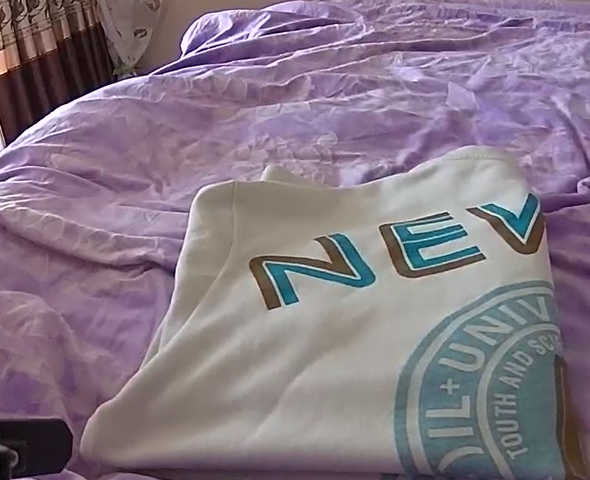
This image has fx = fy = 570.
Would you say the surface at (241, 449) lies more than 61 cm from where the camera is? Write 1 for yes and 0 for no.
0

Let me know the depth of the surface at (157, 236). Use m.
0.464

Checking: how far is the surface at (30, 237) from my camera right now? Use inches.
17.8

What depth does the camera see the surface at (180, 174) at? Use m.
0.603

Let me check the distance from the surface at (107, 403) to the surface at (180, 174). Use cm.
35.2

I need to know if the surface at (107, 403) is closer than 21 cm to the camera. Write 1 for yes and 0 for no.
0

